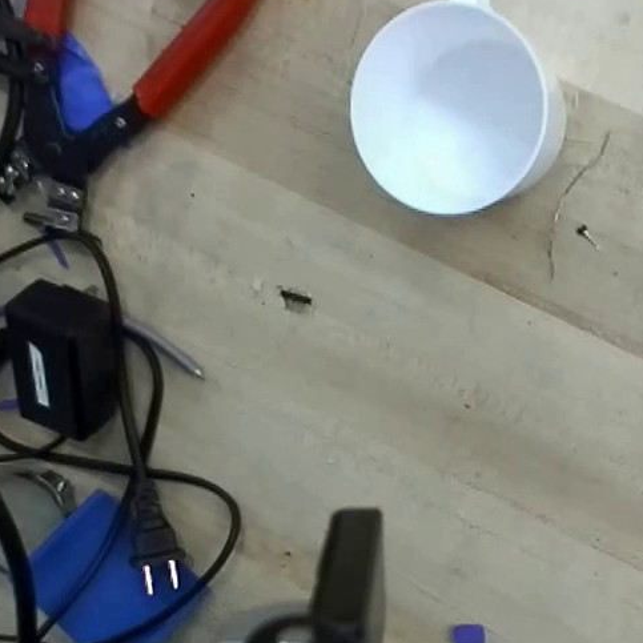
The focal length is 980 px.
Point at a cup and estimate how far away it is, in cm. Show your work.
Position in the image: (451, 111)
Endpoints: (399, 15), (502, 199)
Span in the image = sqrt((502 - 399)^2 + (199 - 15)^2) = 211 px
Actual span: about 7.4 cm
Distance from the camera = focal length * actual span / span in the image = 980 * 7.4 / 211 = 34.4 cm
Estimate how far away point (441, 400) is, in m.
0.460
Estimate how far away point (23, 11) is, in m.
0.460
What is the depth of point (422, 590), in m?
0.488
